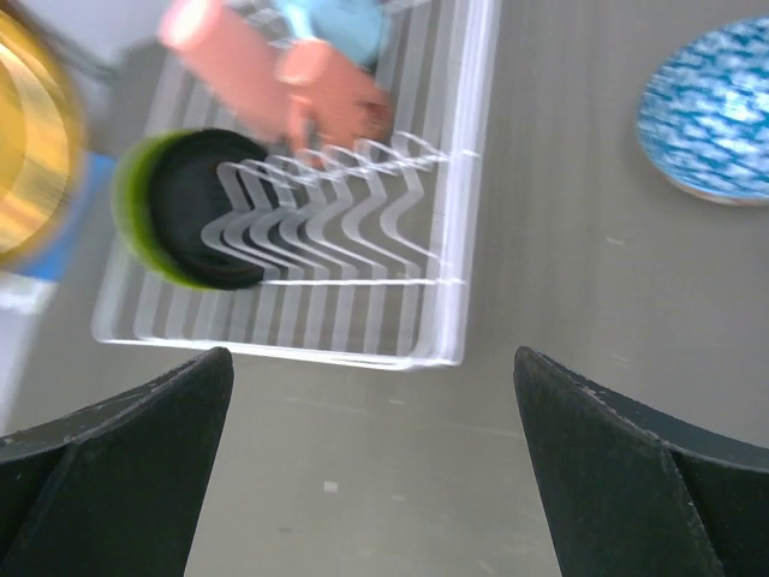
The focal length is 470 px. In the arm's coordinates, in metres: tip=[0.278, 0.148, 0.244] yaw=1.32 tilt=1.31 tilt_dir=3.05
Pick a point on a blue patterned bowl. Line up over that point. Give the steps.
Blue patterned bowl: at (709, 120)
Where the gripper would land: (531, 429)
Error right in the picture ≈ 0.147 m
Error up in the picture ≈ 0.191 m
Picture right, in the arm's axes = (cos(yaw), sin(yaw)) = (cos(1.32), sin(1.32)) = (0.248, 0.969)
Picture up, in the arm's axes = (-sin(yaw), cos(yaw)) = (-0.969, 0.248)
Move = error right × picture right + error up × picture up = 0.147 × (0.248, 0.969) + 0.191 × (-0.969, 0.248) = (-0.149, 0.190) m
Target = tip + move = (0.278, 0.148) + (-0.149, 0.190) = (0.129, 0.338) m
Distance to move = √((-0.149)² + 0.190²) = 0.241 m
Already lined up (within 0.02 m)? 0.241 ≥ 0.02, so no
